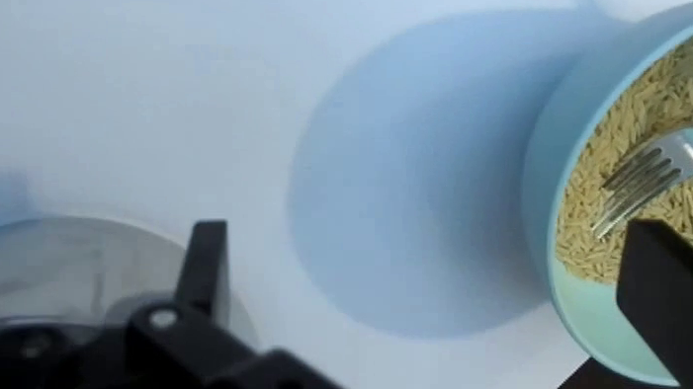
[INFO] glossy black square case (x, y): Not found
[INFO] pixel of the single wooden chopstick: Can't see any single wooden chopstick
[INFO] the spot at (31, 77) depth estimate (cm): 25.8
